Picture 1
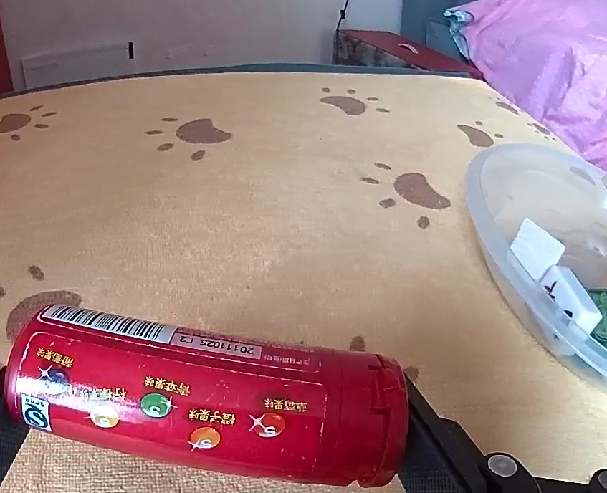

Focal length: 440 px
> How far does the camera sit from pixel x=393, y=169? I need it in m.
0.315
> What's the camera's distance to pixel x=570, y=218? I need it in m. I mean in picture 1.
0.311
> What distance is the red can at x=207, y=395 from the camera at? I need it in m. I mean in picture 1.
0.084
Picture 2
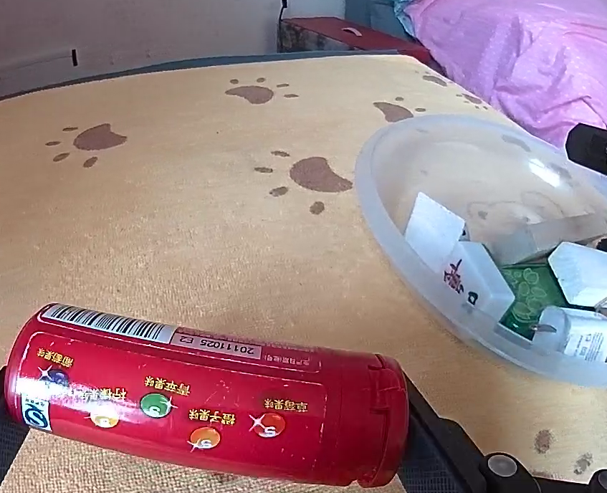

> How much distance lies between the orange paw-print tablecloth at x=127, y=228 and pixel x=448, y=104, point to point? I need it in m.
0.343
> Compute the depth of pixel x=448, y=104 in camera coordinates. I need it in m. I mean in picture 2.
0.423
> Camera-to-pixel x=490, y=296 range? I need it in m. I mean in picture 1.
0.232
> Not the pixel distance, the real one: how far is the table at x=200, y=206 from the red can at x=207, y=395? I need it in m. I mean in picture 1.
0.182
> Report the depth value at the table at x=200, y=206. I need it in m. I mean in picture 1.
0.253
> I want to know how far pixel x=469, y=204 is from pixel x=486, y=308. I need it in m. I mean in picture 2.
0.122
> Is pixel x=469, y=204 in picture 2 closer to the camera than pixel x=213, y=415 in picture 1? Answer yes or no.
No
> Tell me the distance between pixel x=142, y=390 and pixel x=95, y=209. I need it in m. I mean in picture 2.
0.185
